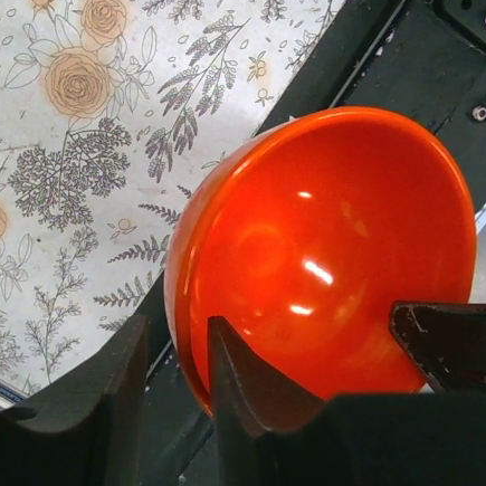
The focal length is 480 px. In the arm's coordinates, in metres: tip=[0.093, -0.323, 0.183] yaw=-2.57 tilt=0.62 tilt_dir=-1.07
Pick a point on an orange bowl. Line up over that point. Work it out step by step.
Orange bowl: at (324, 231)
Where the gripper would land: (179, 319)
Gap right in the image ≈ 0.060 m
Gap up in the image ≈ 0.019 m
Image right, in the arm's axes = (cos(yaw), sin(yaw)) = (cos(-2.57), sin(-2.57)) = (-0.841, -0.541)
Image up, in the arm's axes = (-sin(yaw), cos(yaw)) = (0.541, -0.841)
Move = gap right × image right + gap up × image up = 0.060 × (-0.841, -0.541) + 0.019 × (0.541, -0.841) = (-0.040, -0.048) m
Target = tip + move = (0.093, -0.323) + (-0.040, -0.048) = (0.053, -0.371) m
Distance to move = √((-0.040)² + (-0.048)²) = 0.062 m
Lined up before moving (within 0.02 m)? 0.062 ≥ 0.02, so no
